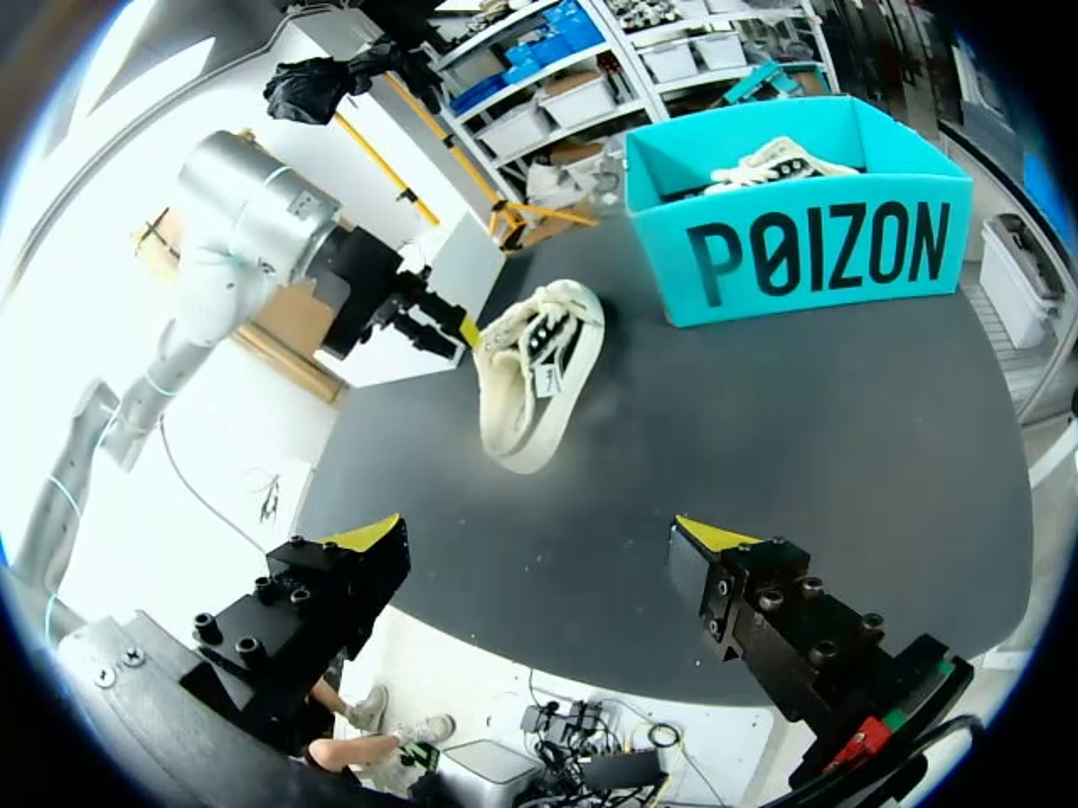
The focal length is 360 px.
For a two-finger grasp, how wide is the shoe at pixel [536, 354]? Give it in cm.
Approx. 11.9 cm
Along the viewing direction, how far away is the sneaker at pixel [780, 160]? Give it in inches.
Approx. 11.7 in
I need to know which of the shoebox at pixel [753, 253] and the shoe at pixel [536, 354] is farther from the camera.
The shoe
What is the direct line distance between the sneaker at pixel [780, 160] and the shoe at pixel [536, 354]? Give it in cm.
Approx. 41.0 cm
